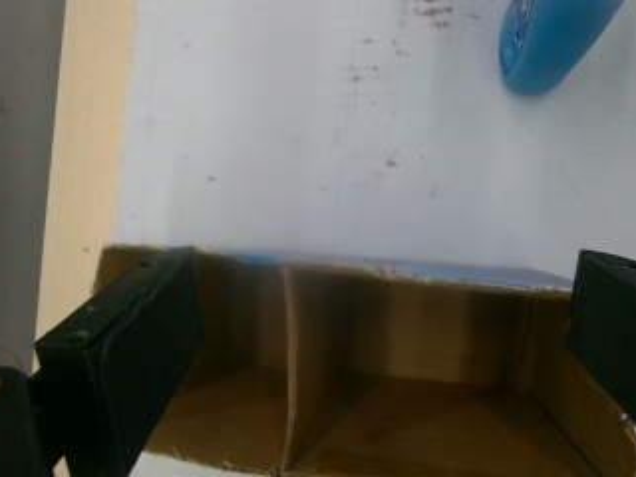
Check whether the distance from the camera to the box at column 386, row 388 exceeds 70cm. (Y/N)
N.
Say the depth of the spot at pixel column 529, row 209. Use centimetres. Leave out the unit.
32.4
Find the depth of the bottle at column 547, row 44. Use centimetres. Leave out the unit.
24.4
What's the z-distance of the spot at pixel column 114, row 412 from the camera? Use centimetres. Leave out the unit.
6.5
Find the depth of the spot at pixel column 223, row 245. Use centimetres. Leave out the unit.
37.8
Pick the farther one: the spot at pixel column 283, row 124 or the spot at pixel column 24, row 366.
spot at pixel column 24, row 366
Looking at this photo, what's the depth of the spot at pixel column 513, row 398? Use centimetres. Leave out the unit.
30.6
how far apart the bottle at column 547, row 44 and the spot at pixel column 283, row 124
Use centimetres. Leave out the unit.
20.5
